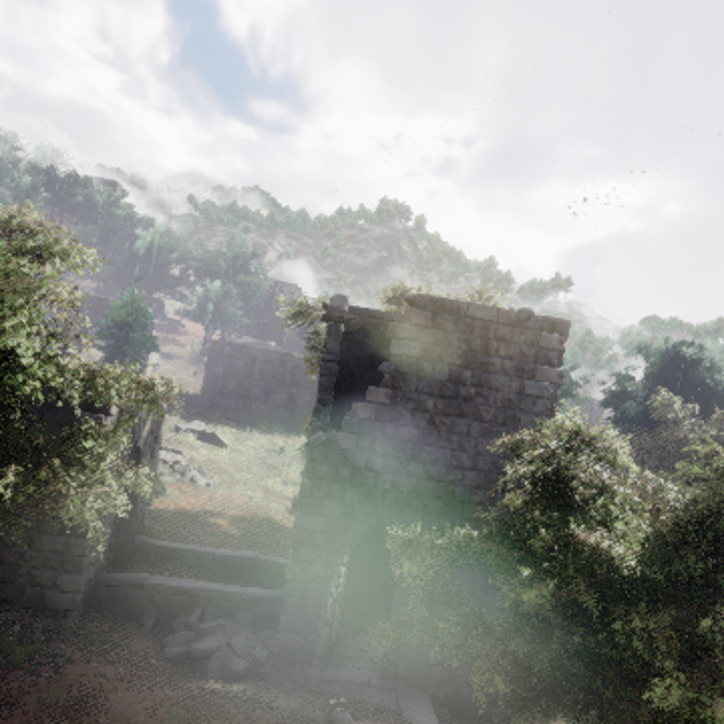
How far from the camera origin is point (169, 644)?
1512cm

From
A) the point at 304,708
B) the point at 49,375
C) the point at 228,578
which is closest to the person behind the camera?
the point at 49,375

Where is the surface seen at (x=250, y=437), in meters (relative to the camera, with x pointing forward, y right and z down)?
(45.60, -7.70, 5.51)

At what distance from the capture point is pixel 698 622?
7.39m

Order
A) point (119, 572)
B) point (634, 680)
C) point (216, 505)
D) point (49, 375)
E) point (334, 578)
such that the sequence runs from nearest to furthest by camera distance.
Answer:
point (634, 680)
point (49, 375)
point (334, 578)
point (119, 572)
point (216, 505)

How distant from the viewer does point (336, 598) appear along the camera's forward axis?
15925 millimetres

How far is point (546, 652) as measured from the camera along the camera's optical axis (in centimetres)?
827

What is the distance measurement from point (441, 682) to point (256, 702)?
506cm

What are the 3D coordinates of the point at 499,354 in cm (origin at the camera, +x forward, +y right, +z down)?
(1607, 352, -11)

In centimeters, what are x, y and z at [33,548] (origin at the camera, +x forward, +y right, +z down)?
(1524, -757, 438)

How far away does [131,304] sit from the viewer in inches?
1501

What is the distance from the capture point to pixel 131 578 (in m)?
16.4

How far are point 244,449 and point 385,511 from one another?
87.9 ft

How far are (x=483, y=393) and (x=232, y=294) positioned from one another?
213 feet

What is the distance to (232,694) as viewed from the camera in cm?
1338

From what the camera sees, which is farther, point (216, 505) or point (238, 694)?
point (216, 505)

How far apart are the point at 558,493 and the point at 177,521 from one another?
17.8m

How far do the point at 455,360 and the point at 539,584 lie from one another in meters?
8.37

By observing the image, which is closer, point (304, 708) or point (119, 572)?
point (304, 708)

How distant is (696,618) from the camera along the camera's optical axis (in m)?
7.55

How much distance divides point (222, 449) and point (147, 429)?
2018cm

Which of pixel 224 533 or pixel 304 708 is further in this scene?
pixel 224 533

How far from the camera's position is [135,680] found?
13.0 m
